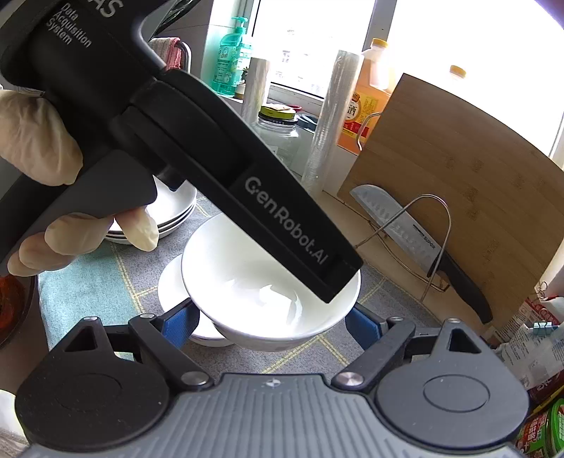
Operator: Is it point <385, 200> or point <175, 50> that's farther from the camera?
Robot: point <175, 50>
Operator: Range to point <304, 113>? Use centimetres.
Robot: 62.5 cm
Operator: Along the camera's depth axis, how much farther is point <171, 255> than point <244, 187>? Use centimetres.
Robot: 27.1 cm
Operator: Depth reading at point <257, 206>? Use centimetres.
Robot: 6.4 cm
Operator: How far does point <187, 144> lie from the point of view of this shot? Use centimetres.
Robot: 5.6 cm
